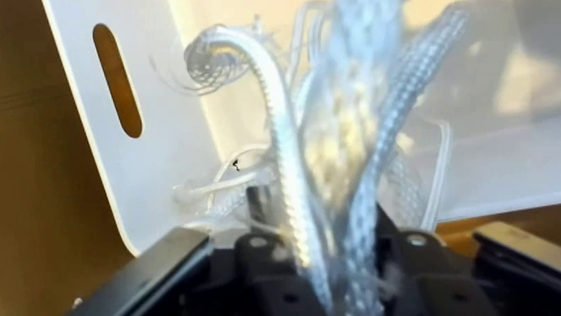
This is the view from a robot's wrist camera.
Q: Range to the point at (15,94), in mm? Format: JSON
A: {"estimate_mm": 419}
Q: I'm wondering how far the point at (457,159) is from the point at (4,46). (Unit: mm) Format: JSON
A: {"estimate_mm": 390}
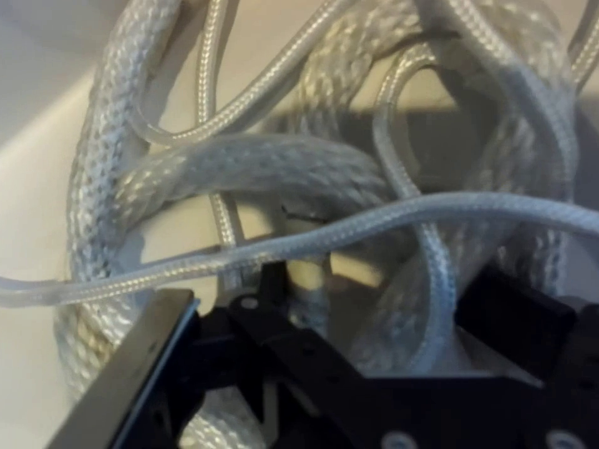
Q: Range to the point at (468,396), in mm? Format: JSON
A: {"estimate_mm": 88}
Q: I'm wondering how far the point at (186,43) is from the point at (43,73). (Unit: mm) Format: JSON
A: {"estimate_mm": 56}
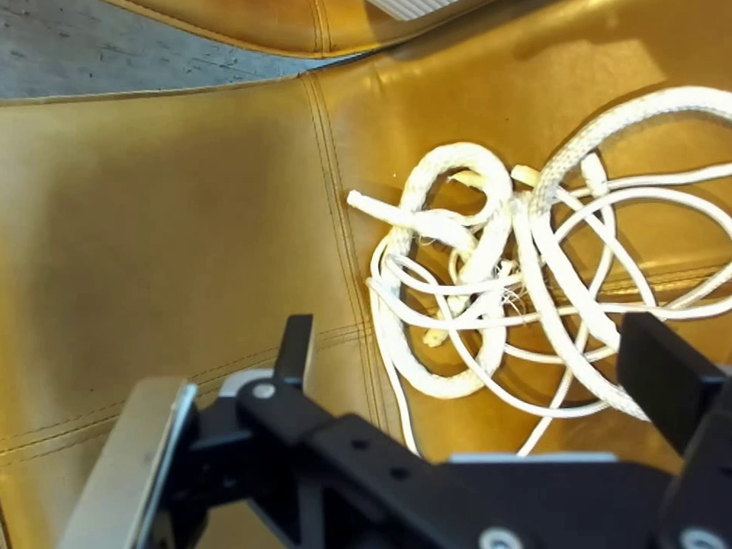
Q: Range to the point at (294,242), in mm? Format: JSON
A: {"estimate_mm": 421}
Q: I'm wondering how far the point at (125,516) is from the point at (68,345). (Unit: mm) Format: JSON
A: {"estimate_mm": 255}
